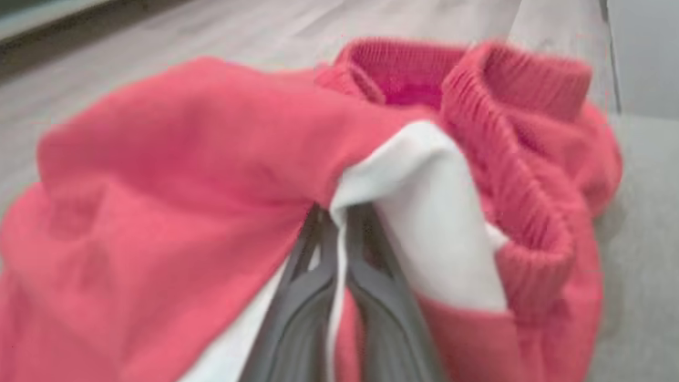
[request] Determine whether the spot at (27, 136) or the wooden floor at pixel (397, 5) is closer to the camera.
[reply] The spot at (27, 136).
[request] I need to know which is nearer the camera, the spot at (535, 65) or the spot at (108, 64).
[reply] The spot at (535, 65).
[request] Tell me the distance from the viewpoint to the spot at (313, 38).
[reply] 1.56 metres.
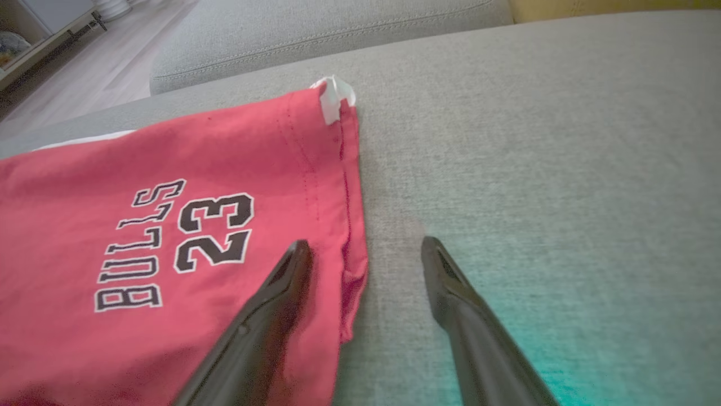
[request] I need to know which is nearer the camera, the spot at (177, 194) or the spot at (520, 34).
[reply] The spot at (177, 194).
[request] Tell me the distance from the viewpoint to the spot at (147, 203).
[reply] 0.13 metres.
